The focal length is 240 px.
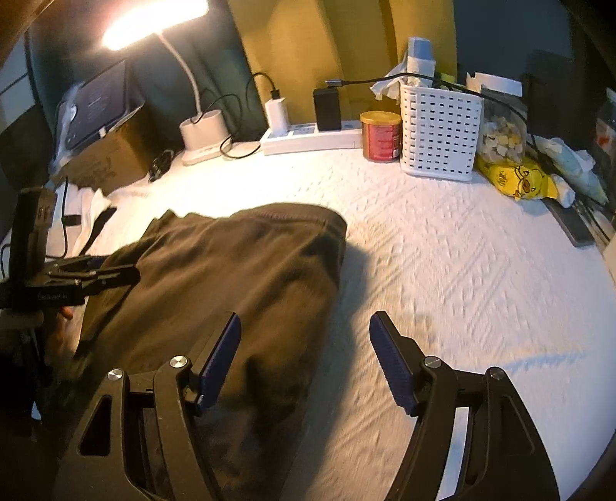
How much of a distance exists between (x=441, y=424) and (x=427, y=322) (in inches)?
4.42

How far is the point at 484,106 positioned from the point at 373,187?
0.579 feet

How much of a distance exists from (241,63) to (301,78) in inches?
4.58

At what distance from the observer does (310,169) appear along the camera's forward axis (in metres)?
0.309

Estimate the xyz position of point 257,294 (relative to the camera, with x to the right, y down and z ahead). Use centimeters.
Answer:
(-3.1, 2.8, 14.9)

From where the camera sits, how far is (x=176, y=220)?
0.259m

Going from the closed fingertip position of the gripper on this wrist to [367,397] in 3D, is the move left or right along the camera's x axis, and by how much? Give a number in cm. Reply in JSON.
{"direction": "right", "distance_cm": 3.7}

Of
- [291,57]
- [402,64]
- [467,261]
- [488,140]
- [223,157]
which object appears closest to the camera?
[467,261]

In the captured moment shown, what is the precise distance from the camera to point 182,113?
1.290 ft

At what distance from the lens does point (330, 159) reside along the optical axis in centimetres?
32.1

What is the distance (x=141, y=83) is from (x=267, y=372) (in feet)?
1.871

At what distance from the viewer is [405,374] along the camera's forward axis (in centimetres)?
7.0

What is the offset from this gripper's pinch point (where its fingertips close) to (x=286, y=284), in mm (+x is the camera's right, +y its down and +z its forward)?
(-13, -15, 20)

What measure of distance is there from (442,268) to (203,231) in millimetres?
218

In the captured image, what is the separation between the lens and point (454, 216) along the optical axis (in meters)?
0.208

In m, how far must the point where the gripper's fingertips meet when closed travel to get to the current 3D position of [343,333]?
0.040

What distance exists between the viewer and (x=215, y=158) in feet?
1.291

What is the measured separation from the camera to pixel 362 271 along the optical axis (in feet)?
0.609

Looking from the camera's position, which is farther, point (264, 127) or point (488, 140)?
point (264, 127)

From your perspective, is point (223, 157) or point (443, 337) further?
point (223, 157)

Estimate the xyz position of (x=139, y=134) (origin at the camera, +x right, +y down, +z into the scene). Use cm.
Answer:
(-36.6, -25.8, 38.2)

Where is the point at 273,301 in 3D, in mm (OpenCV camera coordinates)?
(-20, 31, 144)

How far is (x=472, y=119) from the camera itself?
0.602 feet

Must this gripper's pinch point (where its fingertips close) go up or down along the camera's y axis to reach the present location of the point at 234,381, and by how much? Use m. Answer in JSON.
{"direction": "down", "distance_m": 0.033}

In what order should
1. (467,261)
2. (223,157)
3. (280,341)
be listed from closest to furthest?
(280,341)
(467,261)
(223,157)

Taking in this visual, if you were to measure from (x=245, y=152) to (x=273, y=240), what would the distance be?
0.275m

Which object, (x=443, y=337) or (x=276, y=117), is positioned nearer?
(x=443, y=337)
